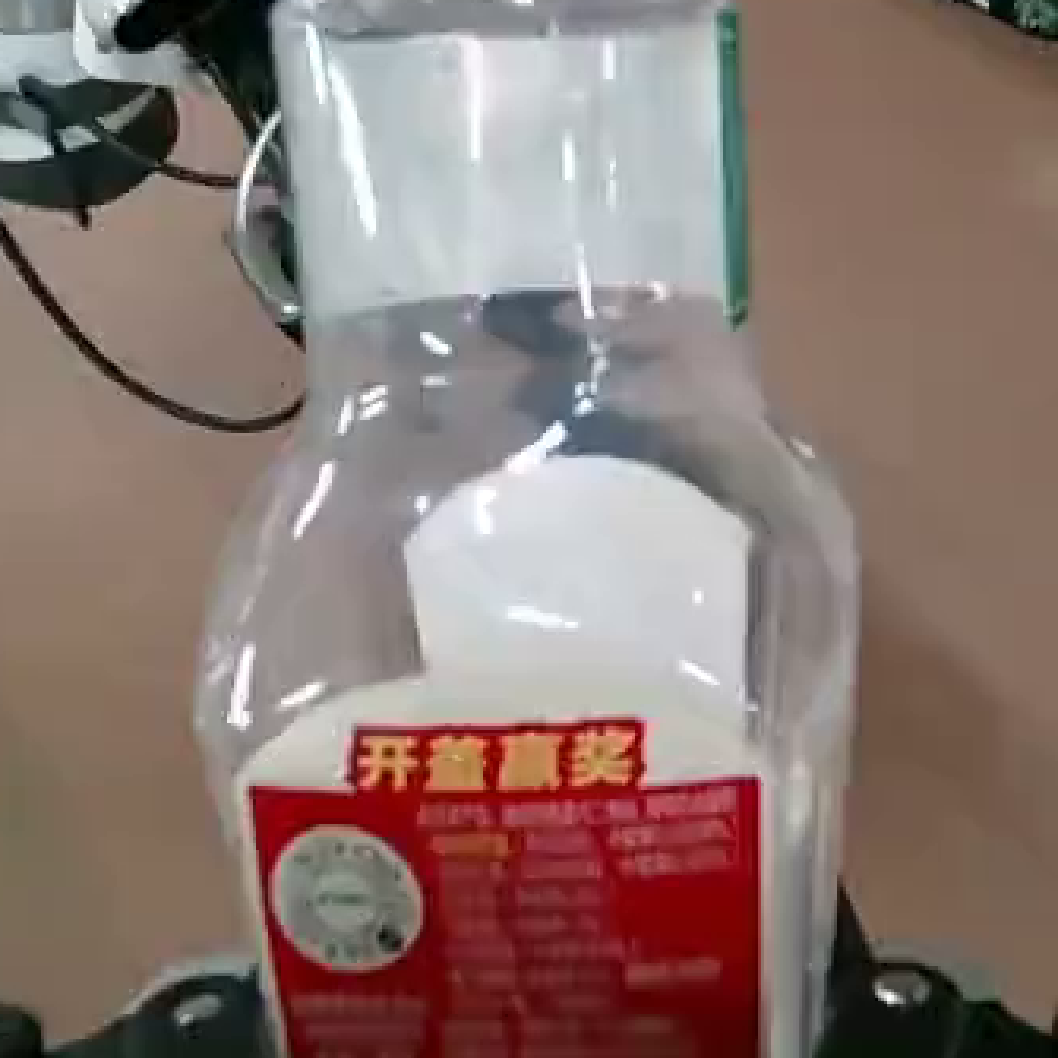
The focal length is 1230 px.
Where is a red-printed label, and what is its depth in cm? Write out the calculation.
Pixel: (503, 920)
Edges: (268, 913), (760, 906)
Size in pixels = √((760 − 268)² + (913 − 906)²) = 492 px
True size ≈ 3.9 cm
Distance from the camera = focal length × true size ÷ size in pixels = 1230 × 3.9 ÷ 492 = 9.8 cm
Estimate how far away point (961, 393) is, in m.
0.693
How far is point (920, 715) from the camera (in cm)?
61.3
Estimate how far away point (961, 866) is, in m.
0.573
